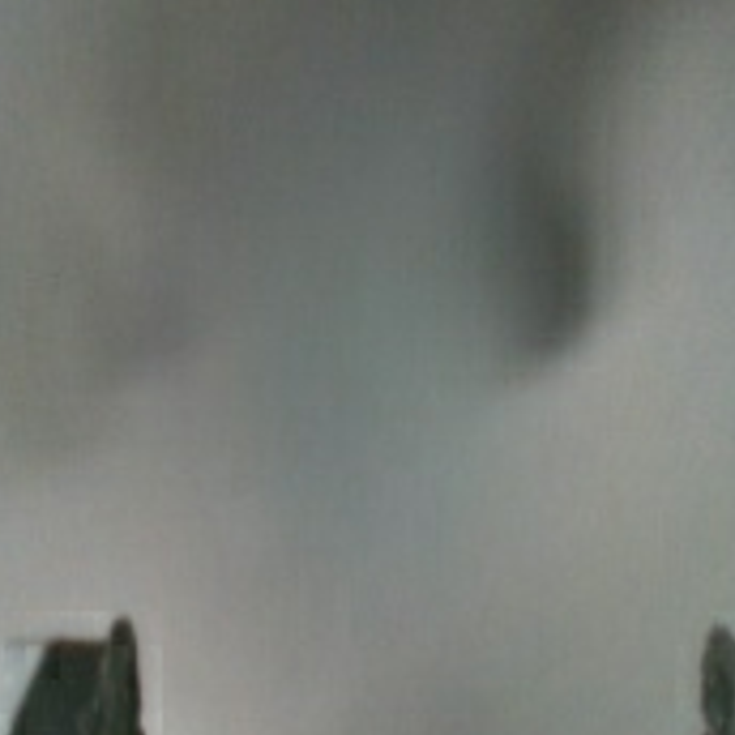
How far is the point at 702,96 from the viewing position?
0.10 meters

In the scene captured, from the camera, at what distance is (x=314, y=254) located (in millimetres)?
94

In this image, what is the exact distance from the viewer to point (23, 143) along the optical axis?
0.280 feet

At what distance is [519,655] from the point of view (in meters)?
0.12

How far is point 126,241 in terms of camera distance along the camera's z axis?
0.296 ft

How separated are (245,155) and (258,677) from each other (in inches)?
2.00

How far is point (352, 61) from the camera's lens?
8.7 centimetres

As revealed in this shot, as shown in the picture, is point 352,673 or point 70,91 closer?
point 70,91

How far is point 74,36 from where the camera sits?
0.08 metres

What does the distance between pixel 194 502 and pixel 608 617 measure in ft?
0.23

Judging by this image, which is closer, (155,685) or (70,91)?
(70,91)

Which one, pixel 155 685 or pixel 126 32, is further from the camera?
pixel 155 685

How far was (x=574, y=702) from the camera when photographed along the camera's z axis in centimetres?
12.4

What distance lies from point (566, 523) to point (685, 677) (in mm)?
33

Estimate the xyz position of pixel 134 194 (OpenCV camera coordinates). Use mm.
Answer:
(-31, -13, 89)

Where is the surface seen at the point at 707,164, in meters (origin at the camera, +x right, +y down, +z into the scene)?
(0.049, -0.017, 0.098)

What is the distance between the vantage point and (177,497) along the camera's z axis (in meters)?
0.10

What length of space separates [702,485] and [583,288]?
0.107 ft

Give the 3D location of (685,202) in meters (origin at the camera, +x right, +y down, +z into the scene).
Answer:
(0.047, -0.014, 0.099)

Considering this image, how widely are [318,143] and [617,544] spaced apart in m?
0.07
